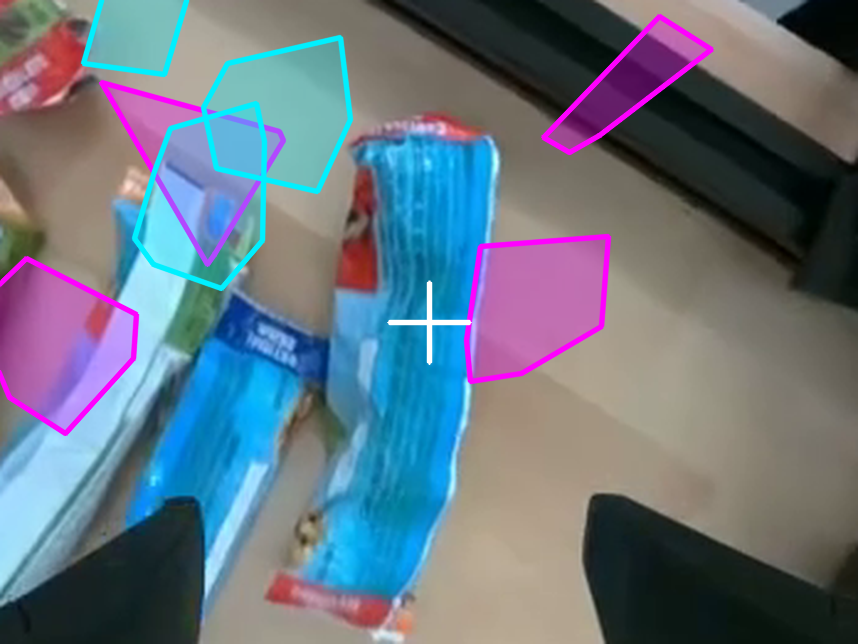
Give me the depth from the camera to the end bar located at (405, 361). 17.7cm
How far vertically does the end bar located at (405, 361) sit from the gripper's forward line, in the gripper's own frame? up: 0.2cm
